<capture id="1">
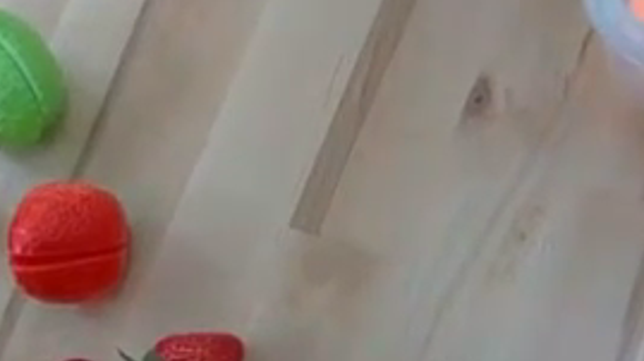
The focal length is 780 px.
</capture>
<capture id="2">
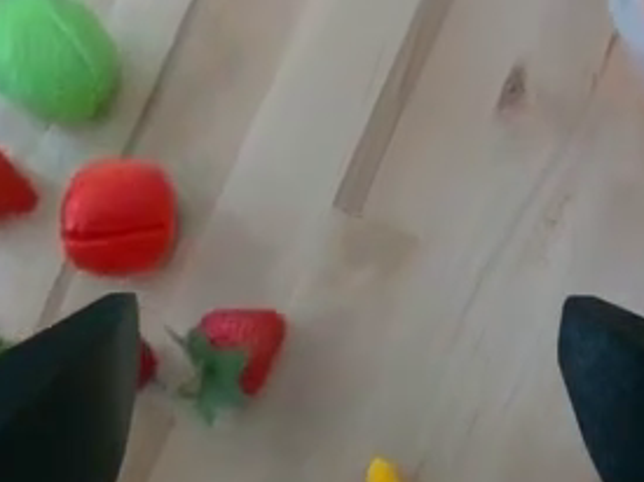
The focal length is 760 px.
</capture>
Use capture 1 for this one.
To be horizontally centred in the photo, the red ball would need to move right.
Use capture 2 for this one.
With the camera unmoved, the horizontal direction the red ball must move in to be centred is right.
